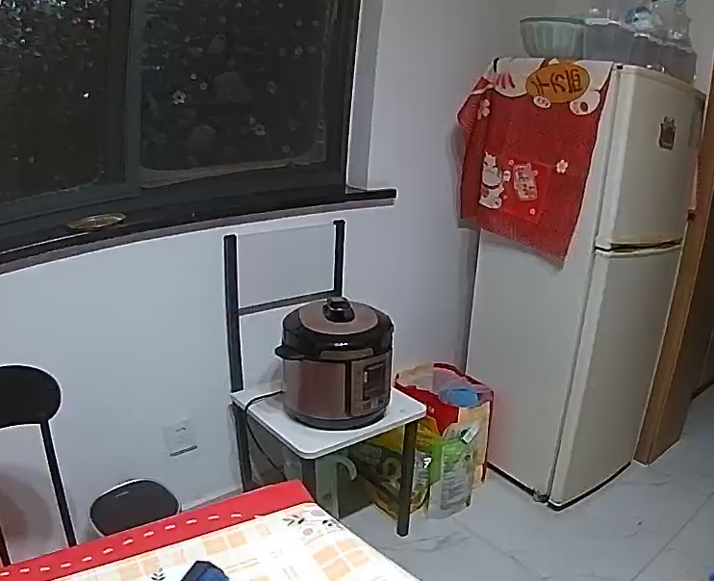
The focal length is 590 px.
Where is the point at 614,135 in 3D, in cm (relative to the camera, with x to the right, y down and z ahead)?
(63.9, -42.4, 140.2)

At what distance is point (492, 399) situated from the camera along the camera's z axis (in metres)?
1.911

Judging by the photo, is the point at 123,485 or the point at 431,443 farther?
the point at 431,443

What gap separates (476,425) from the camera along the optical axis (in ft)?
5.754

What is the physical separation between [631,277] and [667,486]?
865mm

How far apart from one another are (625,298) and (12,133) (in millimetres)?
1690

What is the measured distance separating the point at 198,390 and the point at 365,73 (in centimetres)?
101.4

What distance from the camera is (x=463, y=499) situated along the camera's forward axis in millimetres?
1767

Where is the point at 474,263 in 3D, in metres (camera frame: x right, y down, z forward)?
(0.417, -0.100, 2.101)

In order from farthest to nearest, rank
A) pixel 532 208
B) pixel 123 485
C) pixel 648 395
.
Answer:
pixel 648 395 → pixel 532 208 → pixel 123 485

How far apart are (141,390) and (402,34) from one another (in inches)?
48.13

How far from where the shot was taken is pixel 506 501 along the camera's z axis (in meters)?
1.807

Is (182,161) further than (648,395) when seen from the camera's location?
No

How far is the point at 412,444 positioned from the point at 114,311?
2.831 ft

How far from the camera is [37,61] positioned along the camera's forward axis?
1201 mm

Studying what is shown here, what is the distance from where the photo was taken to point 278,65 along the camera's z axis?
1640mm

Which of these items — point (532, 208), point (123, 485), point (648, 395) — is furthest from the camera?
point (648, 395)

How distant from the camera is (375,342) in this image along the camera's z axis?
1.388 m

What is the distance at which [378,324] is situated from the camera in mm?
1418

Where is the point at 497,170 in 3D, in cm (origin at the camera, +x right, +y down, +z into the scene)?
(40.9, -37.2, 174.4)

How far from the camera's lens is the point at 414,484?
171.3 cm

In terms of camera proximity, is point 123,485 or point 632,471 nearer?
point 123,485

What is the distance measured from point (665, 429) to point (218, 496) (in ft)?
5.318
